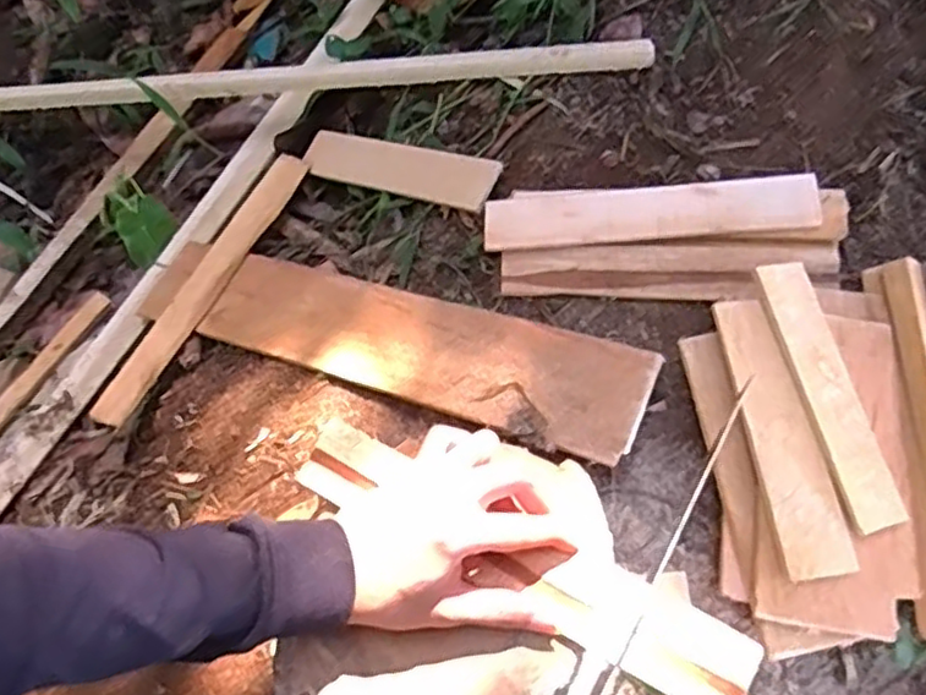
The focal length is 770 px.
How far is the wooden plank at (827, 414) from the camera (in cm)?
59.6
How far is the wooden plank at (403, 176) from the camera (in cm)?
82.4
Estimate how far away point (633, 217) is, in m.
0.68
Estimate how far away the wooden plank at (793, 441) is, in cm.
58.6
